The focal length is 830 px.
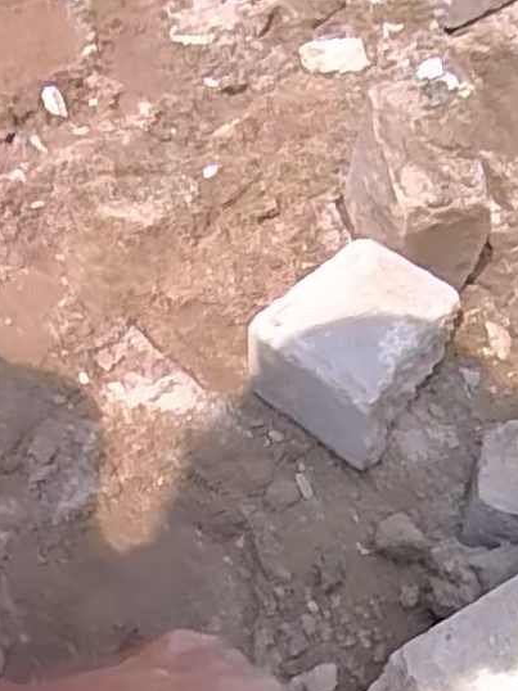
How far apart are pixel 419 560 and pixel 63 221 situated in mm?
338

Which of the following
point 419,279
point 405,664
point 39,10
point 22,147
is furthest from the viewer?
point 39,10

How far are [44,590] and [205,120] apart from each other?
1.217 feet

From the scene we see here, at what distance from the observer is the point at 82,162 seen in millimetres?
631

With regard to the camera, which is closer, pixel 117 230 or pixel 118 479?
pixel 118 479

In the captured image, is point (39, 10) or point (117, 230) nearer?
point (117, 230)

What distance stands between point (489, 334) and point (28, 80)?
0.413 meters

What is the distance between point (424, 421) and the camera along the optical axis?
0.501 meters

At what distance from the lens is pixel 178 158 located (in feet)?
2.072

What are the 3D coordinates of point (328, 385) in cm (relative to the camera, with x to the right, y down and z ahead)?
(3.7, 2.2, 44.5)

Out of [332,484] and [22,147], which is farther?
[22,147]

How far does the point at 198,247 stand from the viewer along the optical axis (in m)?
0.585

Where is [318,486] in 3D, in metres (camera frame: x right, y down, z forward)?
(0.034, 0.081, 0.475)

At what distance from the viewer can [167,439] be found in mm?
494

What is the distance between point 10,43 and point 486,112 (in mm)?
390

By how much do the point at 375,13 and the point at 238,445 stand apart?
0.425 metres

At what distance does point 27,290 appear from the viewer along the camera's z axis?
569mm

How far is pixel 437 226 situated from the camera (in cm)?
48.7

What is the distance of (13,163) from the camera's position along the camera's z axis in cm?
63.3

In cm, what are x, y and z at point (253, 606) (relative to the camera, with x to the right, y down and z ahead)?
(-0.3, 14.2, 44.7)

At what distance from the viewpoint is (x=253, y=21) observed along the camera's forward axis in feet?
2.347

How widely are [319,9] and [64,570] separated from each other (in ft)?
1.693

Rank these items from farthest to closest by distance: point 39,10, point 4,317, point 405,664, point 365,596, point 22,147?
point 39,10, point 22,147, point 4,317, point 365,596, point 405,664
